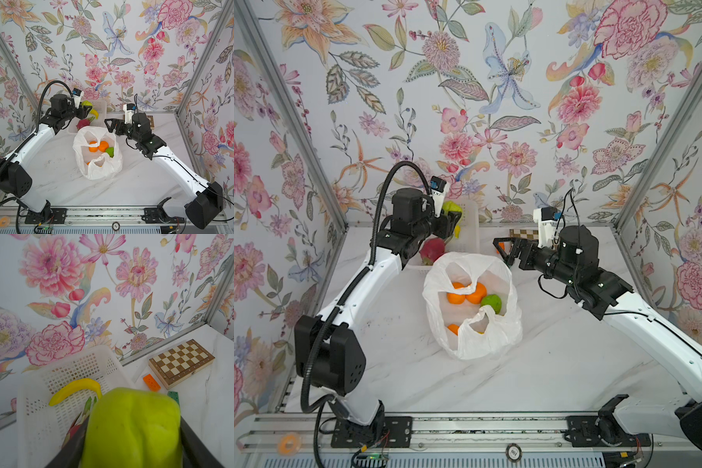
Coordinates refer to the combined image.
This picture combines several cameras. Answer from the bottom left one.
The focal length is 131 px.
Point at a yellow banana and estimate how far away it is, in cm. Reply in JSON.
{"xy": [74, 389], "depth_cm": 42.2}
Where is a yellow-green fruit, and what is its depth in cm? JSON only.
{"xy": [131, 426], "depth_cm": 6.8}
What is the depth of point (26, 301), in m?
0.28
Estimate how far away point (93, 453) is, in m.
0.07
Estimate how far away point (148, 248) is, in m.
0.36
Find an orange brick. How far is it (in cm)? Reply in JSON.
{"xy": [151, 382], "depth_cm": 46.8}
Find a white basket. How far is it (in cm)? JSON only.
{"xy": [70, 365], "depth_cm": 41.8}
